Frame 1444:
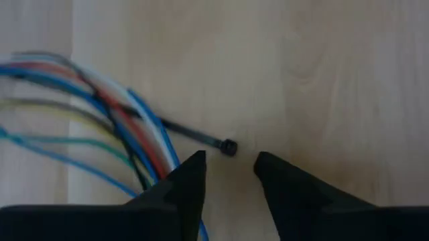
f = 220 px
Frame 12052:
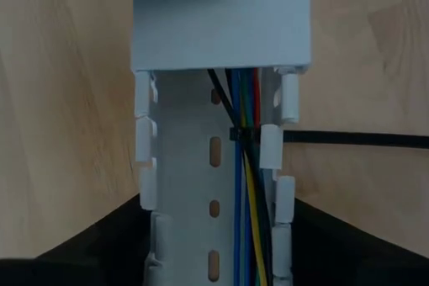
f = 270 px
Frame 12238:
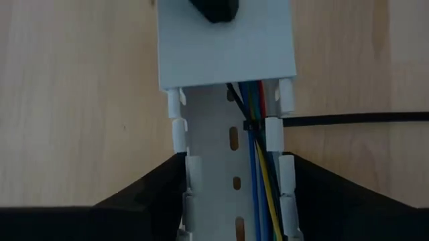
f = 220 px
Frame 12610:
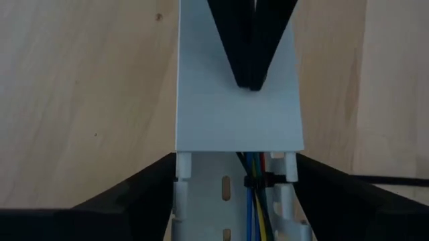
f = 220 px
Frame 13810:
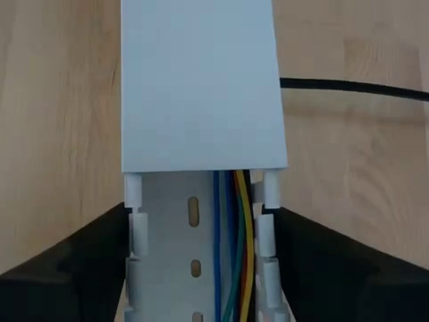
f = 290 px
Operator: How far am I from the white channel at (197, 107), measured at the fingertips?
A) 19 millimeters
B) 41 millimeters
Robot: B) 41 millimeters
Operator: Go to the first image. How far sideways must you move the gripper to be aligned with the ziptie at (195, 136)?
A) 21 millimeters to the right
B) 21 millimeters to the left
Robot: B) 21 millimeters to the left
